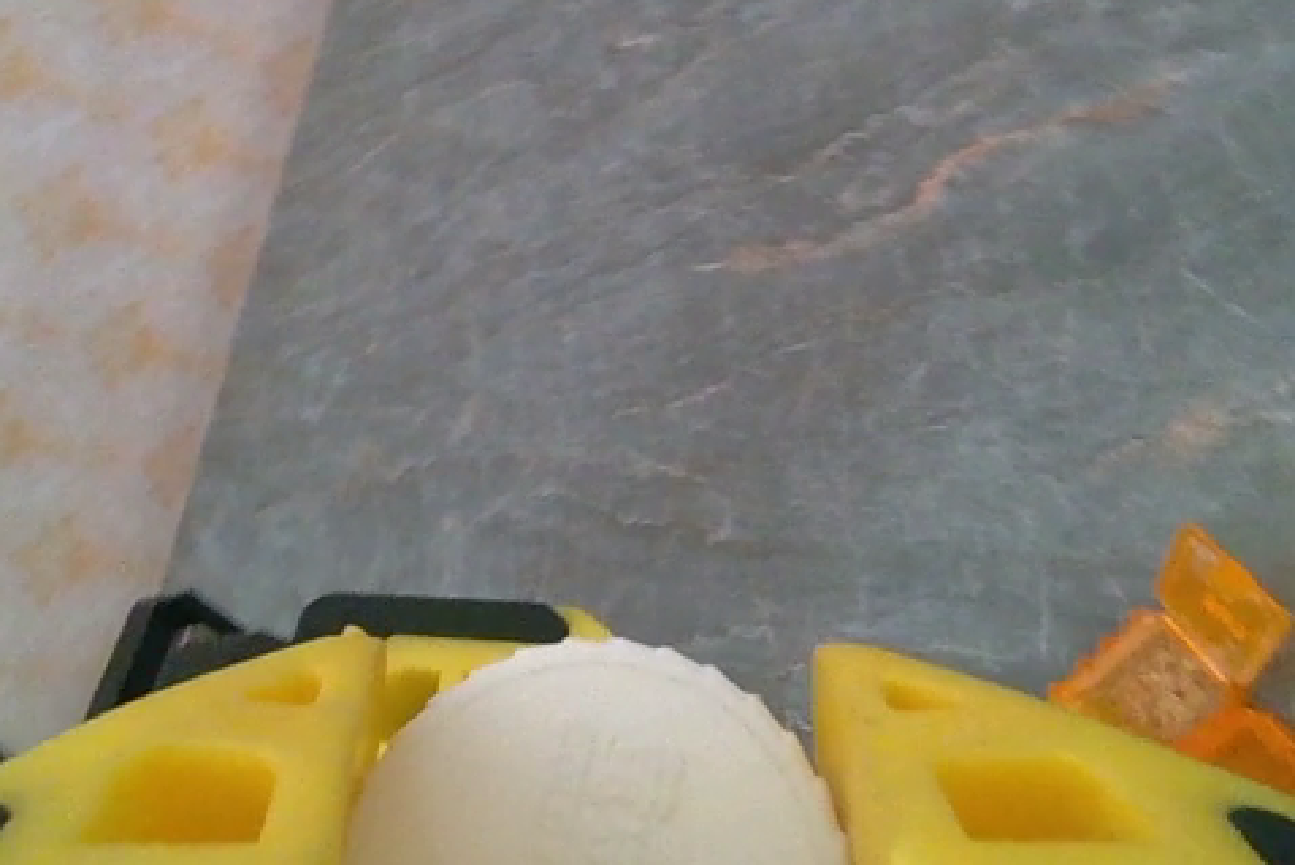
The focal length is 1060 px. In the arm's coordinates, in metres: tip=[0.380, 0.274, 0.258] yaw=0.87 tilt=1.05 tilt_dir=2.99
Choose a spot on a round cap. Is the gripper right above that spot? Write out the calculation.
Round cap: pixel (597, 817)
Where the gripper would land: (616, 690)
Offset right in the picture: about 0.006 m
Offset up in the picture: about -0.009 m
Picture right, in the arm's axes = (cos(yaw), sin(yaw)) = (cos(0.87), sin(0.87)) = (0.645, 0.764)
Picture up, in the arm's axes = (-sin(yaw), cos(yaw)) = (-0.764, 0.645)
Move = offset right * picture right + offset up * picture up = 0.006 * (0.645, 0.764) + (-0.009) * (-0.764, 0.645) = (0.011, -0.001) m
New position = tip + move = (0.380, 0.274) + (0.011, -0.001) = (0.391, 0.273) m
Length of the move = sqrt(0.011^2 + (-0.001)^2) = 0.011 m
Lined up (within 0.02 m)? 0.011 < 0.02, so yes
